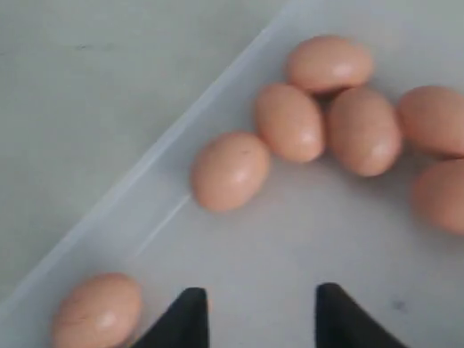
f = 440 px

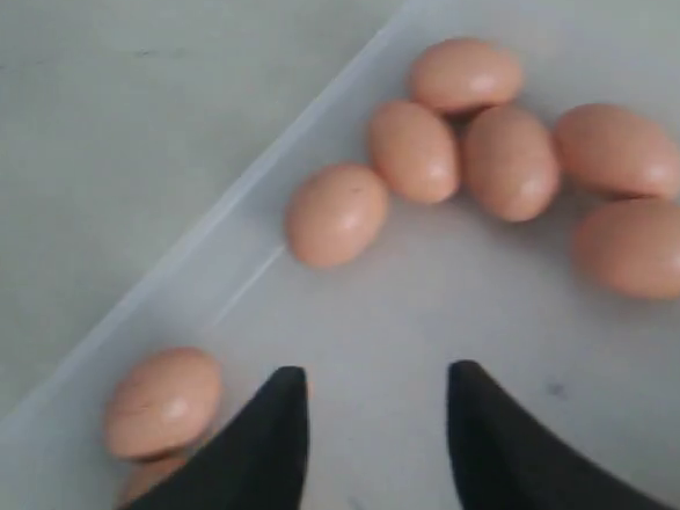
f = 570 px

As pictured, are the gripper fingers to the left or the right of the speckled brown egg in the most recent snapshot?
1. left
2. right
2. right
